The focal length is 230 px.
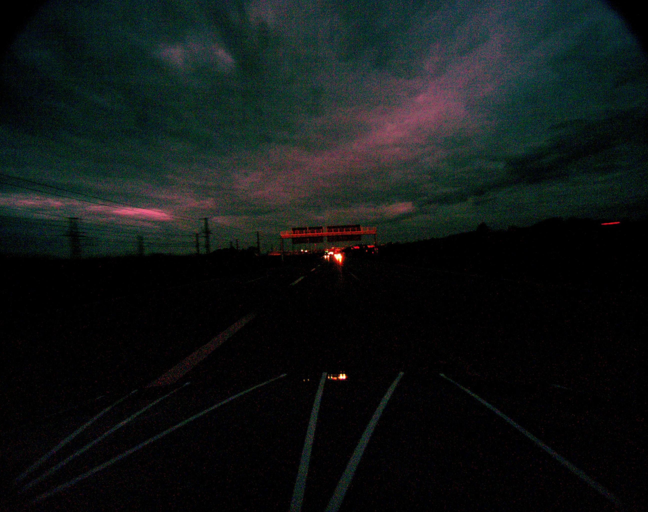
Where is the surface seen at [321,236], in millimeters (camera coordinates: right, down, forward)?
(-940, -5811, 60555)

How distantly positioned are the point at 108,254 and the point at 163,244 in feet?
146

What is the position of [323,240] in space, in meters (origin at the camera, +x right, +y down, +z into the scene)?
(-0.56, -4.62, 57.32)

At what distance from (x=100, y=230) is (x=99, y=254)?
18.1 meters

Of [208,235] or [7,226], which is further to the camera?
[208,235]

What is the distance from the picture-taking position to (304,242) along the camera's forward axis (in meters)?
60.7

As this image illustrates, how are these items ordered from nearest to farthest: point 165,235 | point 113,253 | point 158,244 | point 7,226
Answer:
1. point 113,253
2. point 7,226
3. point 165,235
4. point 158,244

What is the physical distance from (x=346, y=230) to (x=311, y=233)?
9.31 m

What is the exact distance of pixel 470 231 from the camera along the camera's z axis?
256 feet

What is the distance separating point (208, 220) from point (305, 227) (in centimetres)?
2470

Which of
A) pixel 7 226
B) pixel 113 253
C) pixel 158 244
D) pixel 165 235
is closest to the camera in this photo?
pixel 113 253

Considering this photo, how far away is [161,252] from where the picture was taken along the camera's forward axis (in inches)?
833

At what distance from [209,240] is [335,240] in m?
32.3

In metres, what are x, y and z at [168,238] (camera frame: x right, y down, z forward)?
(-33.90, -4.23, 49.27)

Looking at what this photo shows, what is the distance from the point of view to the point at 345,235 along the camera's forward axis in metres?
59.2

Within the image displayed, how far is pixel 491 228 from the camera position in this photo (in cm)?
5778

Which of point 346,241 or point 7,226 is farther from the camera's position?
point 346,241

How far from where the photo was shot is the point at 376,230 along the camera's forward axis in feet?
193

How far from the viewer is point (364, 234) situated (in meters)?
59.6

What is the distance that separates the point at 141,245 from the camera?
176ft

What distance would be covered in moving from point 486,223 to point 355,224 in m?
43.7

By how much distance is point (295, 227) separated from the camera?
60.5 meters
